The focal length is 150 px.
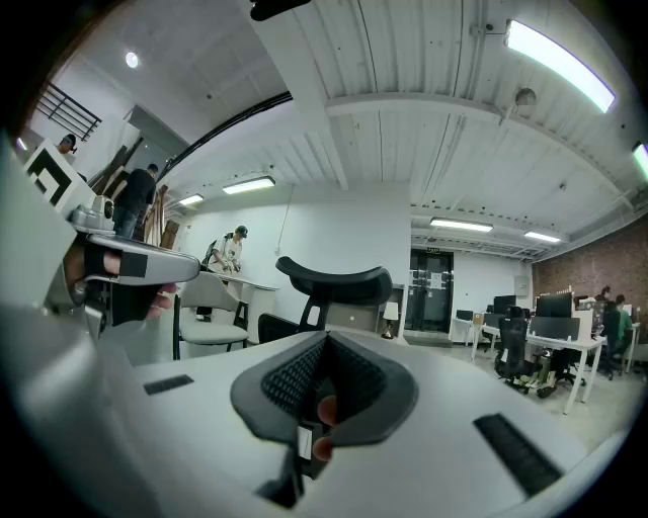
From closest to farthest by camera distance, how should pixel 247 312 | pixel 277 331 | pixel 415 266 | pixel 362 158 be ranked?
1. pixel 277 331
2. pixel 247 312
3. pixel 362 158
4. pixel 415 266

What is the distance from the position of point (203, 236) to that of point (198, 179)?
1334 millimetres

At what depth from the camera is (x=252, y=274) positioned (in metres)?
2.360

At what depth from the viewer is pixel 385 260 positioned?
6.156ft

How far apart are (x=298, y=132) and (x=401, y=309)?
7.411 feet

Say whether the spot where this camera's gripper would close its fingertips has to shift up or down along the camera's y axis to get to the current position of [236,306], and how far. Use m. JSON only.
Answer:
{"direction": "down", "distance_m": 0.331}

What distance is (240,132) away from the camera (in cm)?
143.9

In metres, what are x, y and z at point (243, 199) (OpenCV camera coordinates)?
(-1.822, -1.261, 2.965)

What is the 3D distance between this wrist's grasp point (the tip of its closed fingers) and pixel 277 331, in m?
0.419

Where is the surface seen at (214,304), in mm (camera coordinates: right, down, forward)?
(-925, 378, 1056)

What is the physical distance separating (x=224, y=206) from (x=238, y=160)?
58.60 inches

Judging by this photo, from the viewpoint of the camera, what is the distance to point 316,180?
8.146 feet

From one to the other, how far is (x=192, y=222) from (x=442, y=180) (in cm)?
580.3

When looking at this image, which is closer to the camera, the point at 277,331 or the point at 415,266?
the point at 277,331

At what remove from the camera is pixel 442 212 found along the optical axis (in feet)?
8.100

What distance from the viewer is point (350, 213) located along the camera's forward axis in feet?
7.171

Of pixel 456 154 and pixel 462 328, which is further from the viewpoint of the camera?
pixel 462 328

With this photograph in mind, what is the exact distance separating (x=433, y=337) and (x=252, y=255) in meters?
5.076

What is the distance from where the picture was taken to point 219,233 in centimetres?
293.2

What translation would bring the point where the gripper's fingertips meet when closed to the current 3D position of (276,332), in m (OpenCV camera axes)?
(-0.157, 0.189, 0.347)

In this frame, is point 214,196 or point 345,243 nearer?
point 345,243

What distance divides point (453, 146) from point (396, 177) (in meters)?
0.919

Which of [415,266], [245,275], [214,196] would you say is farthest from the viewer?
[415,266]

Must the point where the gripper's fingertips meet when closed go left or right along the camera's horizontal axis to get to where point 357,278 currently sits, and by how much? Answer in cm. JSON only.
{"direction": "right", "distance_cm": 6.9}

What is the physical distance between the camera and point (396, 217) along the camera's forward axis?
1.982 meters

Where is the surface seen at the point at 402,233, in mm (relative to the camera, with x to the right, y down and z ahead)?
(995, -328, 1904)

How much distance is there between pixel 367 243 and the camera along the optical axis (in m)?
2.005
